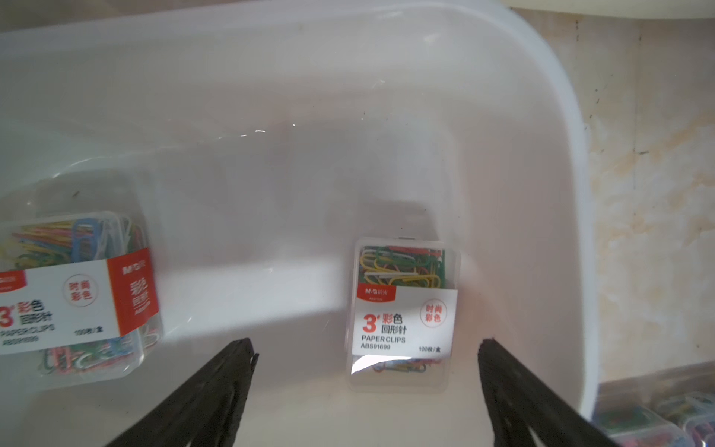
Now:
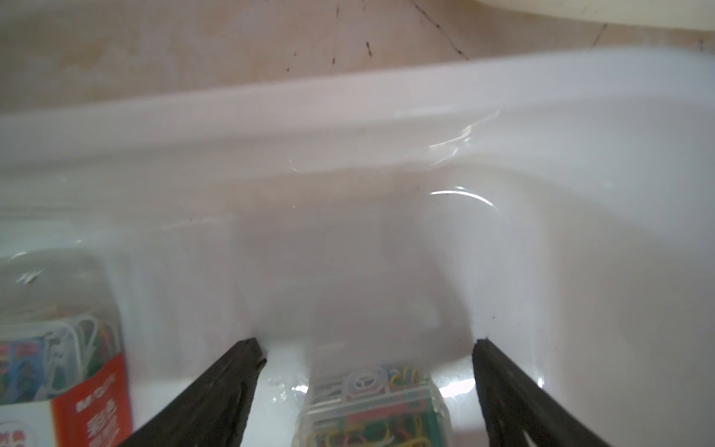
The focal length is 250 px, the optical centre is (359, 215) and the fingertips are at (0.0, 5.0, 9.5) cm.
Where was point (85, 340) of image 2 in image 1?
[124, 229]
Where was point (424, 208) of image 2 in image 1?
[372, 128]
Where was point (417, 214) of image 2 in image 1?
[367, 133]
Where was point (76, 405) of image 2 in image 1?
[122, 268]
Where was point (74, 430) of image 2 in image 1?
[122, 286]
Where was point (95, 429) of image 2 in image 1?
[135, 290]
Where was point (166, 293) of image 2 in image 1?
[181, 203]
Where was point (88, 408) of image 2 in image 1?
[130, 274]
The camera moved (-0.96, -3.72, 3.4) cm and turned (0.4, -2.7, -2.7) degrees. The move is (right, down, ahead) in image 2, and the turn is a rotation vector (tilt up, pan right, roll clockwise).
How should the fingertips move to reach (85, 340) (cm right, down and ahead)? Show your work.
Match in image 1: (124, 229)
Lens distortion: small
Without the rotation = (124, 229) rotated by (-0.4, 2.7, 2.7) degrees = (145, 220)
Parallax in y = 220 − 340 = -120 px
Pixels from centre = 220 − 215 = 5 px
Depth = (focal length × move down − pixels from centre × move ahead) ÷ parallax = (250 × (-3.72) − 5 × 3.4) ÷ (-120) = (-930 − 17) ÷ (-120) = -947 ÷ (-120) = 7.9 cm
Right of the camera ≈ -8.7 cm
Down from the camera ≈ 3.7 cm
From the fingertips = (right, down, depth) − fingertips = (-8.7, 3.7, 7.9) − (0.0, 5.0, 9.5) = (-8.7, -1.3, -1.6) cm
Would the fingertips close on that exact spot? no
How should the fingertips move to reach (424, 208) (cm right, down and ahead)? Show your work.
Match in image 1: (372, 128)
Lens distortion: small, but non-square pixels can throw off triangulation
Depth by eye ≈ 9.3 cm
Right of the camera = (x − centre x) × depth ÷ focal length = (424 − 359) × 9.3 ÷ 250 = 2.4 cm
Down from the camera = (y − centre y) × depth ÷ focal length = (208 − 215) × 9.3 ÷ 250 = -0.3 cm
From the fingertips = (right, down, depth) − fingertips = (2.4, -0.3, 9.3) − (0.0, 5.0, 9.5) = (2.4, -5.3, -0.2) cm
Would the fingertips close on that exact spot? no
